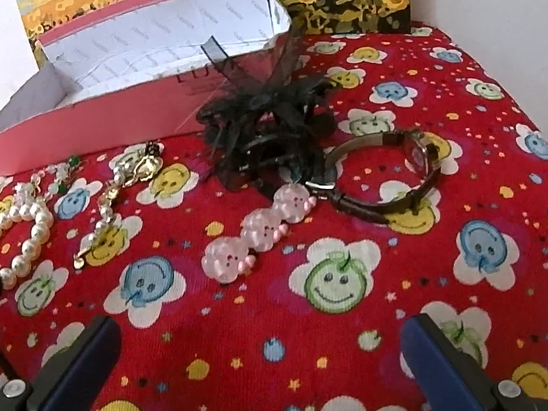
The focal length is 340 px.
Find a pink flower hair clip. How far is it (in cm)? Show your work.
Location: (259, 232)
Endpoints: (245, 216), (270, 248)
Apparent span = √((270 - 245)² + (248 - 216)²) = 41 px
Physical span ≈ 1.8 cm
Distance = focal length · physical span / apparent span = 340 · 1.8 / 41 = 14.9 cm
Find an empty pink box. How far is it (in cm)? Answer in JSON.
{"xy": [126, 113], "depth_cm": 21.3}
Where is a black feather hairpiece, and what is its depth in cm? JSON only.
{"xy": [270, 124], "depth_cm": 17.0}
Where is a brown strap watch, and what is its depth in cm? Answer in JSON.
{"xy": [392, 174], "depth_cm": 17.6}
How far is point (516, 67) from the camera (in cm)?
36.5
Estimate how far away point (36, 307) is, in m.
0.15
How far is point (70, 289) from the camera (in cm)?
15.8
